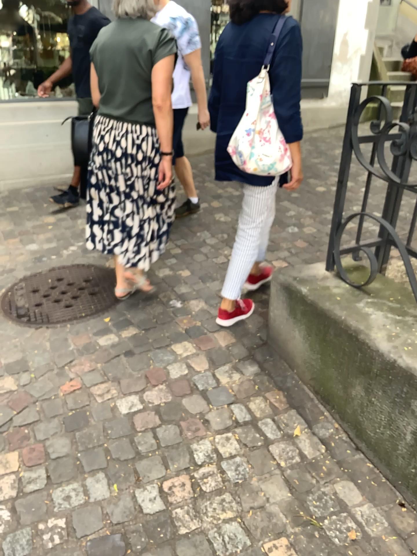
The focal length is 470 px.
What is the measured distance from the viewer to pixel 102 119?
223 cm

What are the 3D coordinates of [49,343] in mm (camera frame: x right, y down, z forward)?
(-776, 351, 2303)

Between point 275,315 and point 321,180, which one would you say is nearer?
point 275,315

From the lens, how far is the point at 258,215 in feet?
7.19

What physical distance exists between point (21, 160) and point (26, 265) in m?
1.74

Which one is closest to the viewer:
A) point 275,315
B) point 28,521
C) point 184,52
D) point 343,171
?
point 28,521

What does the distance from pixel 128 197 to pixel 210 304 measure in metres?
0.74

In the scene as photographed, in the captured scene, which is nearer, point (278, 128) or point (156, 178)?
point (278, 128)

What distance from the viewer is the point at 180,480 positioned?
5.38ft

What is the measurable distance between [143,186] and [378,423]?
1.48 metres

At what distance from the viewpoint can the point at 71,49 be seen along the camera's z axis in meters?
3.76

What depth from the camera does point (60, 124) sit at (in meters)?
4.55

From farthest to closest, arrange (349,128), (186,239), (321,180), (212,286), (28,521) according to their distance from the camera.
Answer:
(321,180) → (186,239) → (212,286) → (349,128) → (28,521)

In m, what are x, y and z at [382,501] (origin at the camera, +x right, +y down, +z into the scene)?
(0.60, 0.79, 1.60)

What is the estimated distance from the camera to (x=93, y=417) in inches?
73.7

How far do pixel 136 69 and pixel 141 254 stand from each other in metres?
0.91

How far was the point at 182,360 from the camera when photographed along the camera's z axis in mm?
2186

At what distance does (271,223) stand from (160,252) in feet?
3.17

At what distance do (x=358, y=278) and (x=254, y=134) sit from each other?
2.63 feet

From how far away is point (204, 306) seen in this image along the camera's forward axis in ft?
8.51

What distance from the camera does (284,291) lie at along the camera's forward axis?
2109 millimetres

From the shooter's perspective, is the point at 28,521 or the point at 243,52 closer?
the point at 28,521

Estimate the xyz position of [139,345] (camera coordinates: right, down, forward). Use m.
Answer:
(-0.34, 0.36, 2.28)
